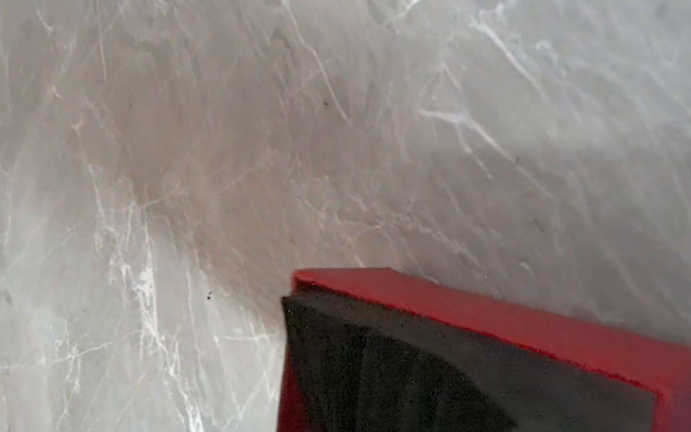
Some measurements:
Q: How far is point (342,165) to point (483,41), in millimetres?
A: About 53 millimetres.
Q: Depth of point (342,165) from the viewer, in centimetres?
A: Close to 17.3 centimetres.
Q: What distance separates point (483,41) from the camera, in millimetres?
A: Maybe 141 millimetres.
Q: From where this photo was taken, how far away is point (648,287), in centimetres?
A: I'd say 11.1 centimetres.
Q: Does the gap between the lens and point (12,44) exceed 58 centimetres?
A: no
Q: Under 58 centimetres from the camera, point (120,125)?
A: yes
